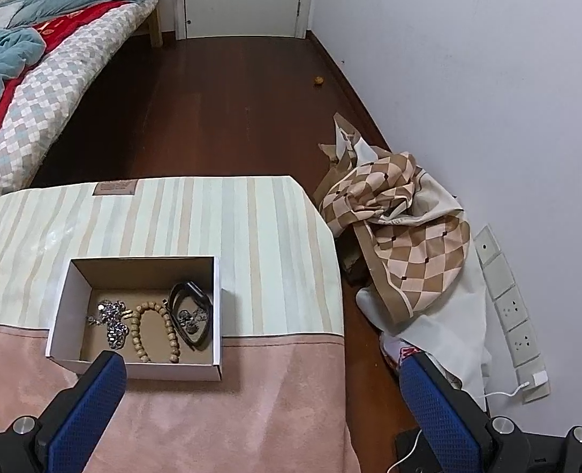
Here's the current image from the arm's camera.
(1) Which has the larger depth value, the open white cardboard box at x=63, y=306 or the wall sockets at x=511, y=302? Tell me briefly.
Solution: The wall sockets is the farther one.
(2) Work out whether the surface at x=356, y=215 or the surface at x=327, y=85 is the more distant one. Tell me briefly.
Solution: The surface at x=327, y=85, I'd say.
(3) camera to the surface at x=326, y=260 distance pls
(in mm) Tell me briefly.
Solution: 452mm from the camera.
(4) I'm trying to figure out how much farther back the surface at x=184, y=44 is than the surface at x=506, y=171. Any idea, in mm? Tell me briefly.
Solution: It's 1254mm deeper.
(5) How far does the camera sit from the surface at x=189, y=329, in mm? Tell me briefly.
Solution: It's 352mm away.
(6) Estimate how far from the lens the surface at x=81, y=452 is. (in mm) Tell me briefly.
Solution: Somewhere near 60mm.
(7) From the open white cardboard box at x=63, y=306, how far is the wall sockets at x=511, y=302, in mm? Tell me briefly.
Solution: Around 851mm, point to point.
